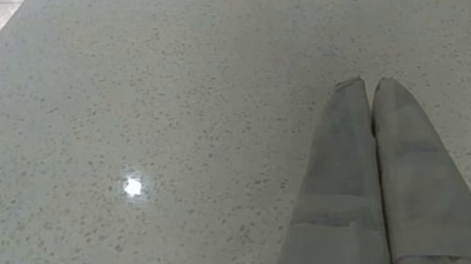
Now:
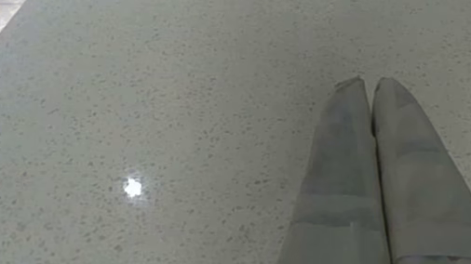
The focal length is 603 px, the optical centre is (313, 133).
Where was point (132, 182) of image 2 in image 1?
[132, 182]
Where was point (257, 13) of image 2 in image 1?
[257, 12]
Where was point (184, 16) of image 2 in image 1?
[184, 15]
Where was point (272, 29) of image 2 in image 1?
[272, 28]
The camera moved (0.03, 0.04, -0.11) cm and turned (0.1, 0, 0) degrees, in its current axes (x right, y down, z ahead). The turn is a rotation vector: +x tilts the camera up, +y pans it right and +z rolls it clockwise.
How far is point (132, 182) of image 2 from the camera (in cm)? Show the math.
In image 1: (132, 182)
Lens distortion: small
Without the rotation = (132, 182) rotated by (-0.1, 0, 0) degrees = (132, 183)
Parallax in y = 183 − 182 = 1 px, too small to triangulate
Depth ≈ 41.6 cm
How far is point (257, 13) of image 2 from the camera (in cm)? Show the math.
In image 1: (257, 12)
Lens distortion: small
Without the rotation = (257, 12) rotated by (-0.1, 0, 0) degrees = (257, 13)
Parallax in x = 257 − 257 = 0 px, too small to triangulate
Depth ≈ 58.1 cm
